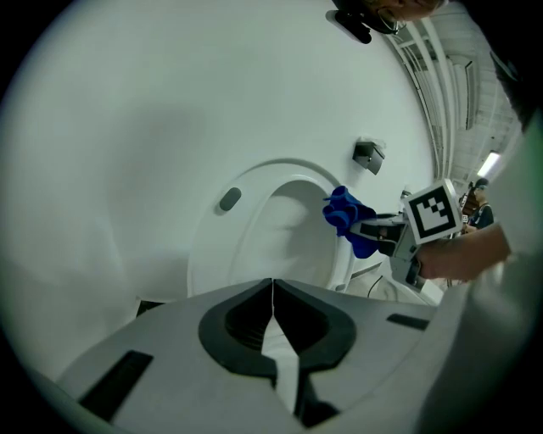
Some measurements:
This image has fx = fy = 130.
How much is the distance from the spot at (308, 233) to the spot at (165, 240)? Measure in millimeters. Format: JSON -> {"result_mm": 499}
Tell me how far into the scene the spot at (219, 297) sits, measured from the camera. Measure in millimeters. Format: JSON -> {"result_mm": 73}
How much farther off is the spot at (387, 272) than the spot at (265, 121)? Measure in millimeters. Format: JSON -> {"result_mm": 343}
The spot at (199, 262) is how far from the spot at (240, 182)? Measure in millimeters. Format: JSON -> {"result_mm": 137}
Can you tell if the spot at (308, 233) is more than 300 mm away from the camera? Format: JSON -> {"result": false}
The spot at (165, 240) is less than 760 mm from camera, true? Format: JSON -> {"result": true}
